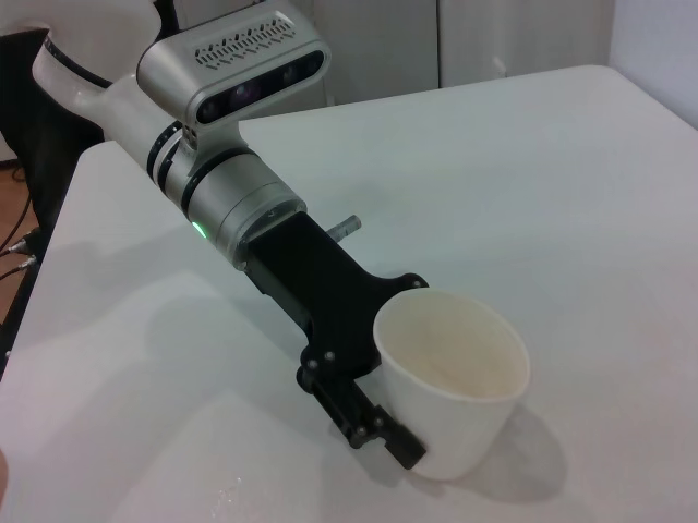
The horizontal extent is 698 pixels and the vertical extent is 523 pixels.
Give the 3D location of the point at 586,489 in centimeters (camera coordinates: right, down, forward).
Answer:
(12.3, 12.1, 35.7)

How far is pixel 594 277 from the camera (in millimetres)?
493

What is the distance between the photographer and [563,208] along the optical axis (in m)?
0.568

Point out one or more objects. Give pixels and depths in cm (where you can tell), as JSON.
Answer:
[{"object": "cup", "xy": [450, 380]}, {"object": "table", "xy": [545, 175], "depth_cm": 61.2}]

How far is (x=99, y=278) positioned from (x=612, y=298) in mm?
395

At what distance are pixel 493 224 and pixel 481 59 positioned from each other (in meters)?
0.951

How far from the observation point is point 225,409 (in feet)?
1.370

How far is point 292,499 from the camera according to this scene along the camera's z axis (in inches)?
14.29

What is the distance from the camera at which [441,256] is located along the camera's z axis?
527 millimetres

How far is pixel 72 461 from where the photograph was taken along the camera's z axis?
39.4 cm

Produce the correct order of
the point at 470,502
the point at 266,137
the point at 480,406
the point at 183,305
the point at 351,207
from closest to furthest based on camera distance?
the point at 480,406 < the point at 470,502 < the point at 183,305 < the point at 351,207 < the point at 266,137

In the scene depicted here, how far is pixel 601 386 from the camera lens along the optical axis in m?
0.412

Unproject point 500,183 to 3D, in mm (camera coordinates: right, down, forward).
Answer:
(132, -73, 607)

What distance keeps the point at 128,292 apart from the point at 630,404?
368 mm

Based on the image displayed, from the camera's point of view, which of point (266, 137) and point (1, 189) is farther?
point (1, 189)

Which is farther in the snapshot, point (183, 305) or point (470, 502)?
point (183, 305)

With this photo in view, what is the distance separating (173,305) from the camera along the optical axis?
19.75 inches

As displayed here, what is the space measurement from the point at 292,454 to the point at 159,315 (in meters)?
0.170
